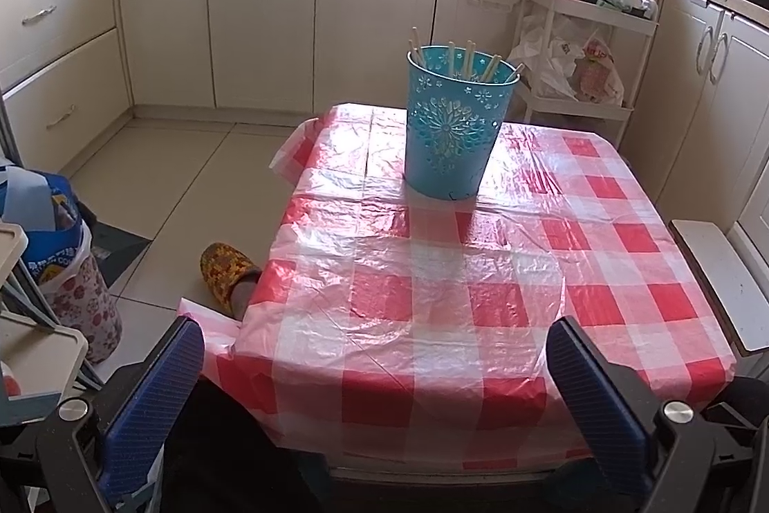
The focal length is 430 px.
**Question:** Which of the image's two halves, left or right, should you print if you want the patterned slipper located at x=227, y=272 out of the print?
(1) left
(2) right
**Answer:** 2

**Question:** If this photo were rotated 180 degrees, which side would the patterned slipper located at x=227, y=272 be on, left or right?
(1) right
(2) left
**Answer:** 1

